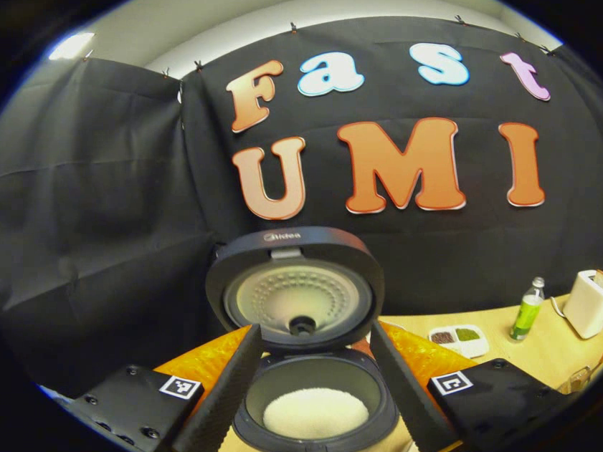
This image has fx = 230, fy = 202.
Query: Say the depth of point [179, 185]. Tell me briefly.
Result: Depth: 88.7 cm.
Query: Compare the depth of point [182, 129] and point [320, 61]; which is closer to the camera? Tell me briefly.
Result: Point [320, 61] is closest.
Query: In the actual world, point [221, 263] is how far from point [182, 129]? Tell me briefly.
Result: I'd say 103.0 cm.
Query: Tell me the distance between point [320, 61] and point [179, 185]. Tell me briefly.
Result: Straight line: 79.9 cm.
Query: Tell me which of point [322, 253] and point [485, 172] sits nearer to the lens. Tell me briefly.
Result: That would be point [322, 253].
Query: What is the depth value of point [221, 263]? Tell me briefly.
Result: It's roughly 24.2 cm from the lens.
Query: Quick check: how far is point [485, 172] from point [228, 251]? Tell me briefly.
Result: ~67.2 cm
